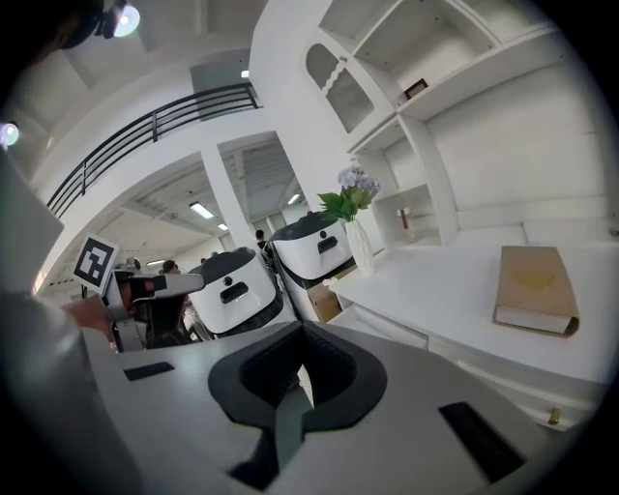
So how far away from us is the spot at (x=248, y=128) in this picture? Maybe 4.7 ft.
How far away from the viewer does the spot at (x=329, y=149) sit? Depth: 3.2 ft.
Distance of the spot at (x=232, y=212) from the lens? Approximately 4.6 ft.
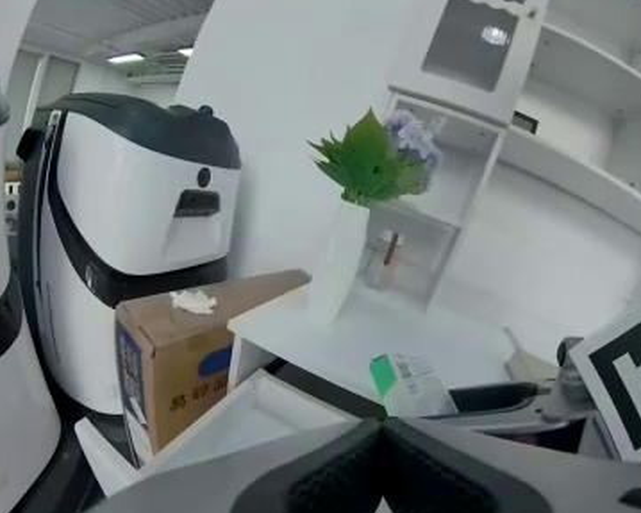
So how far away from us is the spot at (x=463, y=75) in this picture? Maybe 1.7 ft.
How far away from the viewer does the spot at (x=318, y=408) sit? Depth: 1.4 ft.
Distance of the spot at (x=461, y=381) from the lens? Approximately 1.3 ft.
